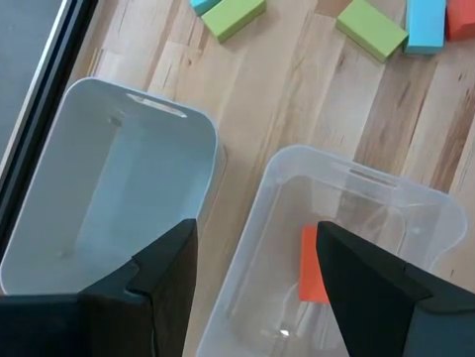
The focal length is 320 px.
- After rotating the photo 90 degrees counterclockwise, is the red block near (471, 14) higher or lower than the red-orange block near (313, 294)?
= higher
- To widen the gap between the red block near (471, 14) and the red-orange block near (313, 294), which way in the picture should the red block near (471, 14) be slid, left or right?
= right
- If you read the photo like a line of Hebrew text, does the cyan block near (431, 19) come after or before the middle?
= before
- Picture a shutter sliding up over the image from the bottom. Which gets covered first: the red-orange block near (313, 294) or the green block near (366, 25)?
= the red-orange block
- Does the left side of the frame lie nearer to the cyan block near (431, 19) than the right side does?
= no
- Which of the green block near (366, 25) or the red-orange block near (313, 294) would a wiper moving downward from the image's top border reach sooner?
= the green block
